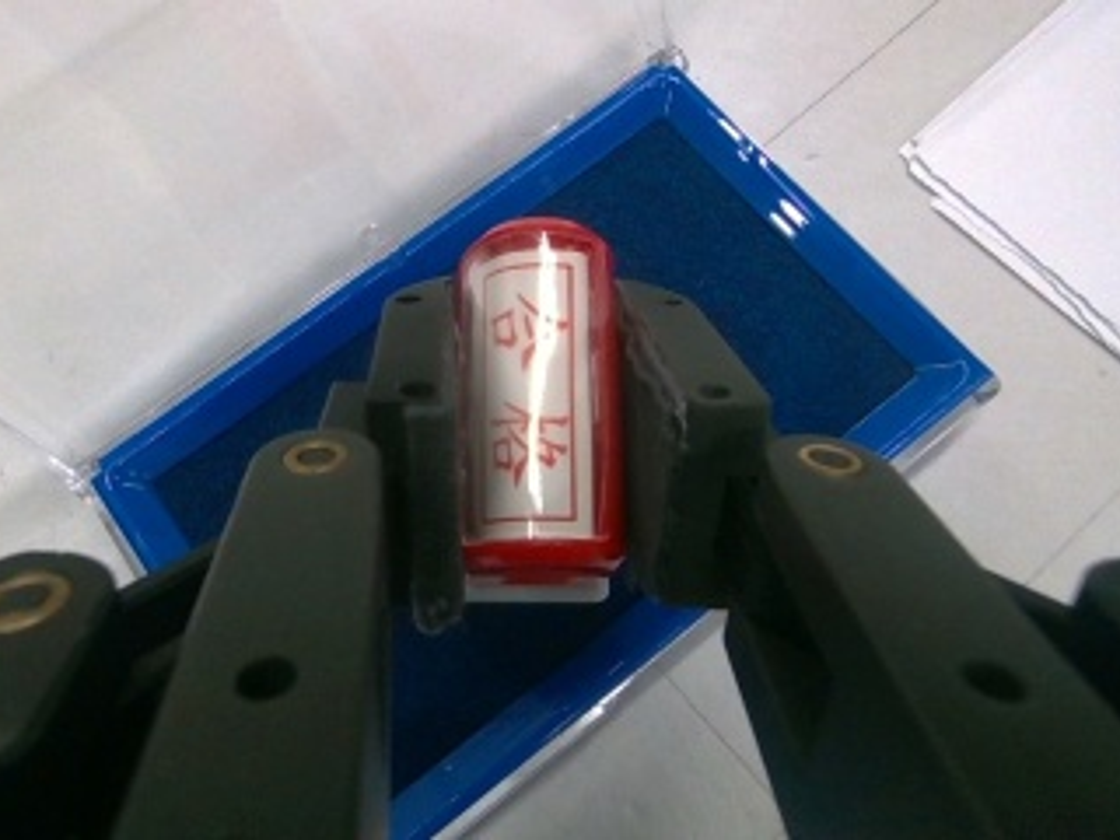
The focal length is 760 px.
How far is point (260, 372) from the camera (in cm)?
13.4
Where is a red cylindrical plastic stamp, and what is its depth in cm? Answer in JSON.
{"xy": [537, 295], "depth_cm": 10.3}
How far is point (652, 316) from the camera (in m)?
0.102
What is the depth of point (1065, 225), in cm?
14.7
